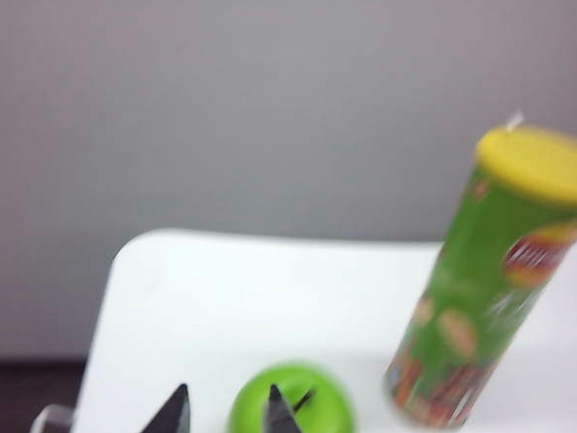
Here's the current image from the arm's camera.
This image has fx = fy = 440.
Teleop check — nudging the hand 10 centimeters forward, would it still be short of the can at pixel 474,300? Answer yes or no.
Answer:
yes
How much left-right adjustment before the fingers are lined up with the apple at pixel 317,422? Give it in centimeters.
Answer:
3 centimeters right
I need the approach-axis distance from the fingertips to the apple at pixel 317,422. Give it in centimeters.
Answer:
10 centimeters
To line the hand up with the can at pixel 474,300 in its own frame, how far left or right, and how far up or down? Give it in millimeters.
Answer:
128 millimeters right, then 89 millimeters down
